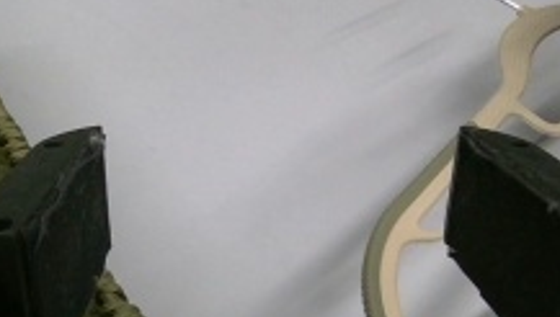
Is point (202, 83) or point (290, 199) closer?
point (290, 199)

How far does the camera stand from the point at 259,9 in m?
0.408

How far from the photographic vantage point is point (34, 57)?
355 millimetres

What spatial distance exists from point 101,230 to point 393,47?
1.053 feet

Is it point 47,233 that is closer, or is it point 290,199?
point 47,233

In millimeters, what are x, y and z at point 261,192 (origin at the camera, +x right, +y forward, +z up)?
(-10, 295, -18)

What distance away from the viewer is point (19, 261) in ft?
0.222

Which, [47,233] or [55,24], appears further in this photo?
[55,24]

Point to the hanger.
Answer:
[401, 246]

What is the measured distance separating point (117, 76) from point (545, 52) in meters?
0.291

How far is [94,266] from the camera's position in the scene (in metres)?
0.094

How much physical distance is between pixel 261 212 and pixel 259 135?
5.5cm

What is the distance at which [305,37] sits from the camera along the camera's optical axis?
388 millimetres

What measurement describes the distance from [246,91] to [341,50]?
79 mm

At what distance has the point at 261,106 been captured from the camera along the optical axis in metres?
0.339

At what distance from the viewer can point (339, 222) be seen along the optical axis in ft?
0.939

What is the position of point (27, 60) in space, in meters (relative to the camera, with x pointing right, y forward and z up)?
(-0.163, 0.352, 0.063)

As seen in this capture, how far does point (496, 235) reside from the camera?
0.092 m
